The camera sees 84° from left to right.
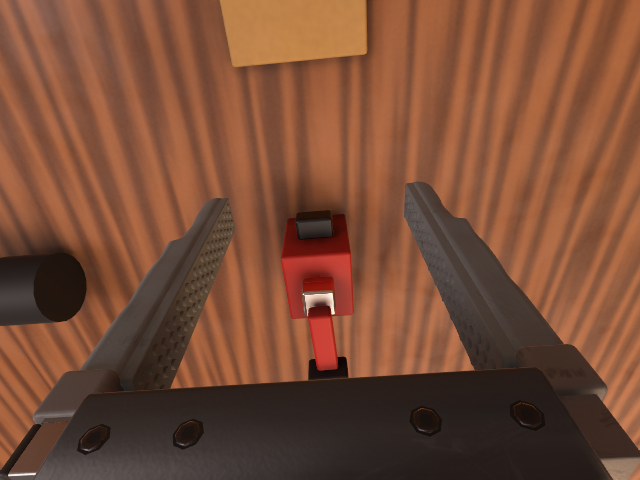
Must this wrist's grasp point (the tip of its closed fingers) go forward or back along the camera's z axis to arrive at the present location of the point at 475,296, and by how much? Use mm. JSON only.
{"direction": "back", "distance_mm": 75}

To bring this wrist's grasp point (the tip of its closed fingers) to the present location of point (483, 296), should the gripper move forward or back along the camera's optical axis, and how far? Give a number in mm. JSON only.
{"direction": "back", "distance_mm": 76}

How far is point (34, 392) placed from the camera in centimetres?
37.0

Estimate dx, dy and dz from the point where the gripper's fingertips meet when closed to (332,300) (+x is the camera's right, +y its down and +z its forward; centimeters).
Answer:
(0.9, 5.3, 4.9)

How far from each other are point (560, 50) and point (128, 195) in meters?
0.296

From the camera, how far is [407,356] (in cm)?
34.5

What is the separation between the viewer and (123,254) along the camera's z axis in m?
0.283

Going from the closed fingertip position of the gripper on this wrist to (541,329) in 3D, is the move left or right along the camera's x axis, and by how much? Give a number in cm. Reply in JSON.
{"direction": "right", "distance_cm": 5.1}

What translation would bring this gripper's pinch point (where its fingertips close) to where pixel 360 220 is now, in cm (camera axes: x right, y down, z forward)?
(3.2, 0.1, 10.1)

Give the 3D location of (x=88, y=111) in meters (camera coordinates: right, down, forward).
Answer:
(-0.148, -0.082, 0.228)

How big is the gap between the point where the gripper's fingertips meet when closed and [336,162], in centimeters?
8.8

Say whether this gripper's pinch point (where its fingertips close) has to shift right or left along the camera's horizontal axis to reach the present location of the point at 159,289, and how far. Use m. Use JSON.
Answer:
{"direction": "left", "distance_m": 0.047}

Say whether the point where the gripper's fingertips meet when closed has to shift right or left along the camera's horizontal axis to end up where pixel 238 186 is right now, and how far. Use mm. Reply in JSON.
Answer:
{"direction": "left", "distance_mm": 57}

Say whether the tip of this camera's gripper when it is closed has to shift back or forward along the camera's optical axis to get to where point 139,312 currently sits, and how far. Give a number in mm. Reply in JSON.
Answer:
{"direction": "back", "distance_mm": 70}

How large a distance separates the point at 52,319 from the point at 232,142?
0.182 m

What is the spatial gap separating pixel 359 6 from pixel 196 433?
0.703ft

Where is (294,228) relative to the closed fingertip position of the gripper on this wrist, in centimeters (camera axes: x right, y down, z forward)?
(-1.7, 0.8, 8.4)

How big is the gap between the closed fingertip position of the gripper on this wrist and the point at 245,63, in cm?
10.6

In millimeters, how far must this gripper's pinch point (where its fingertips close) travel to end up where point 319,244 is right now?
65

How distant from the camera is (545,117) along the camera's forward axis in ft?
0.757
